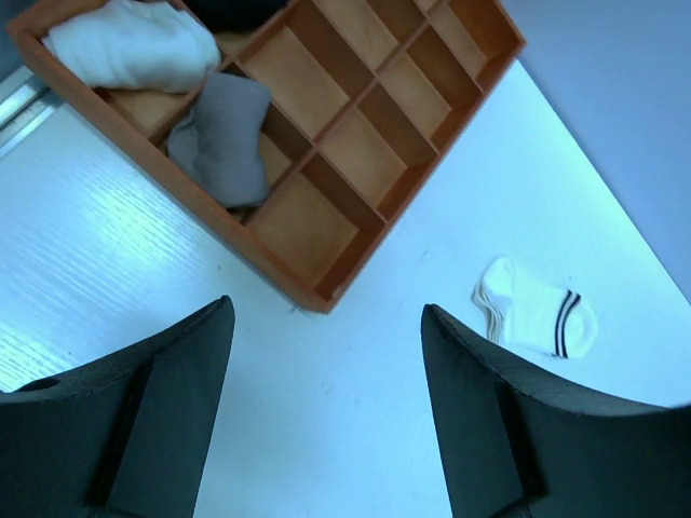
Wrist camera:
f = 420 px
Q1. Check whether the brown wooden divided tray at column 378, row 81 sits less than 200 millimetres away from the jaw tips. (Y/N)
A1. N

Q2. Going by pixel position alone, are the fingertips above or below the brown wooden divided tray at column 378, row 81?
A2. below

